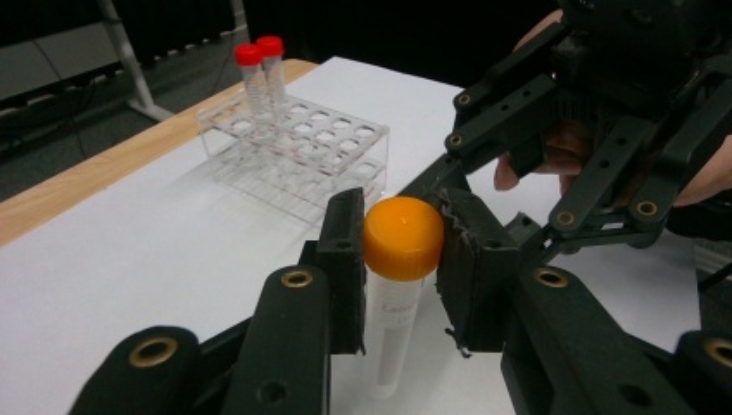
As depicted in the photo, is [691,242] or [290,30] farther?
[290,30]

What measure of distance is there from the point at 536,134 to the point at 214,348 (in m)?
0.16

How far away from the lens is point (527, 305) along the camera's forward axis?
66 millimetres

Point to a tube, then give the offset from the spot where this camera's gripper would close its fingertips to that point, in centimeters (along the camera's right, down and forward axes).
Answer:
(389,332), offset (-0.2, 3.0, 0.1)

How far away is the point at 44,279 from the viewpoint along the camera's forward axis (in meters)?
0.29

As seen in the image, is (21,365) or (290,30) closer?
(21,365)

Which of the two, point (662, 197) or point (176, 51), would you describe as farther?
point (176, 51)

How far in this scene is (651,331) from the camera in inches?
10.20

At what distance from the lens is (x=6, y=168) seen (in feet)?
4.59

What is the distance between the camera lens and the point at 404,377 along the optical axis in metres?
0.24

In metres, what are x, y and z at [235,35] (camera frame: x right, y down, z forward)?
(-0.865, -1.145, 2.475)

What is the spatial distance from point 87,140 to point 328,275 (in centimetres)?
186.8

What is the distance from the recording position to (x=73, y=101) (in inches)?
69.79

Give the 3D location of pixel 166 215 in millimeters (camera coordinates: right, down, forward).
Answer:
(-182, 6, 340)

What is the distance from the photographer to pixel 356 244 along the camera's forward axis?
0.256 ft

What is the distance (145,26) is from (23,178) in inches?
41.94

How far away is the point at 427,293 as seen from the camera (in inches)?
11.17

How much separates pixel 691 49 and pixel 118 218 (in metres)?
0.40
